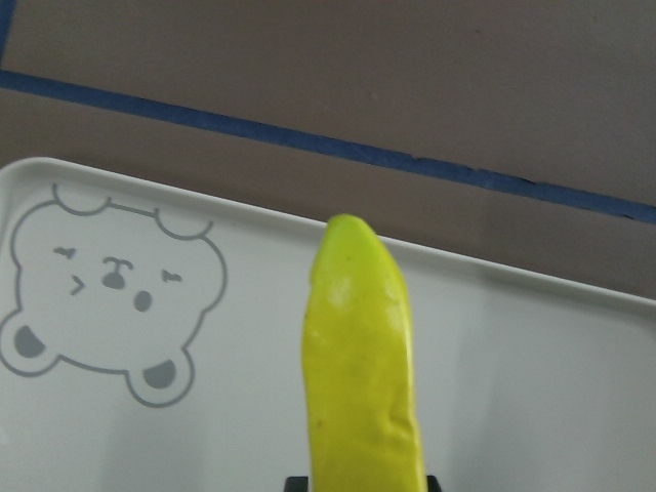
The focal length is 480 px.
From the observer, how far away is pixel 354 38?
0.27 metres

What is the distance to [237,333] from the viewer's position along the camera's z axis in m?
0.25

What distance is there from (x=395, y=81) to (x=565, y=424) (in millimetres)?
203

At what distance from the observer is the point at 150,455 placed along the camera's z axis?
0.24 m

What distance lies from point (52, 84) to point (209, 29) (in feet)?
0.30

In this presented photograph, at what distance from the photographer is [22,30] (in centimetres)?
26.1

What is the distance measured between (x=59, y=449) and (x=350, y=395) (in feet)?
0.59

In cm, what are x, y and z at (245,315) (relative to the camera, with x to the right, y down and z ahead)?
(-4.3, 3.5, 24.8)

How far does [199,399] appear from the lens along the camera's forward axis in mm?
244

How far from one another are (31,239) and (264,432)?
0.518 feet

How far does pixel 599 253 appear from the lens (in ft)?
0.84

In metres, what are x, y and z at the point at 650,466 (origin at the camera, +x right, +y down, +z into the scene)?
(0.166, 0.113, 0.244)

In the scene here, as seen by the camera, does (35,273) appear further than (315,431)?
Yes

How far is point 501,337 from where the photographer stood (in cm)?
25.0

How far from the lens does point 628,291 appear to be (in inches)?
10.03

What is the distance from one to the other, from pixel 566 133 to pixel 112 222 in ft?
0.82

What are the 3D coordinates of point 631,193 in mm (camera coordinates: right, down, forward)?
(166, -30, 260)

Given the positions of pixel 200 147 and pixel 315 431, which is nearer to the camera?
pixel 315 431

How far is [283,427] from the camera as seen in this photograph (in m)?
0.24

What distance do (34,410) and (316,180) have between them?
187mm
